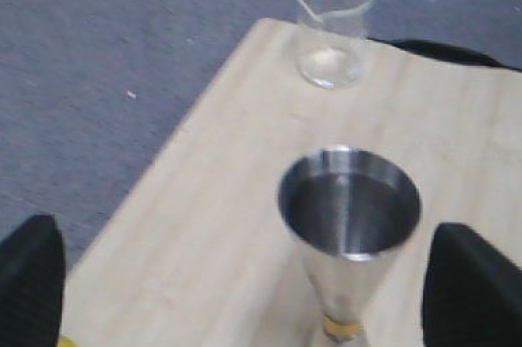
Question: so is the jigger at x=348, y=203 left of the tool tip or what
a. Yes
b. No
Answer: b

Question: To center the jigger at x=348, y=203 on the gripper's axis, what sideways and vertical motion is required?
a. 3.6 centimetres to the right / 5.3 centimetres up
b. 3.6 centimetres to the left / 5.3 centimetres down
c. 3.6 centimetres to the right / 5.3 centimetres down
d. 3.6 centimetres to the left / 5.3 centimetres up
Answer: c

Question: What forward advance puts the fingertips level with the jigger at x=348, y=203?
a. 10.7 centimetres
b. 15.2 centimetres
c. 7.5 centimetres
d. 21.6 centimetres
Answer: a

